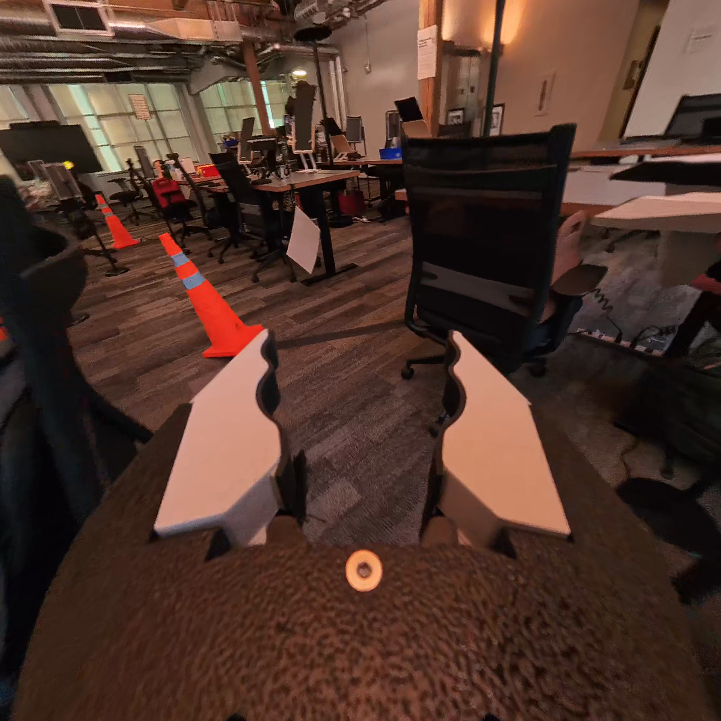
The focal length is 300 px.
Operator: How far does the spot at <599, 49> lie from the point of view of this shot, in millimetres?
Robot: That's 4228 millimetres.
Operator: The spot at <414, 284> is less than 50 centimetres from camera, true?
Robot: no
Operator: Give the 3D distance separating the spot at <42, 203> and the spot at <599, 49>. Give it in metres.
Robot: They're about 7.622 metres apart.
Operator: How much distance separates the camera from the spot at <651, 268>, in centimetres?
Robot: 226.4 centimetres.
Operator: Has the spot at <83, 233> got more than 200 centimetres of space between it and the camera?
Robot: yes
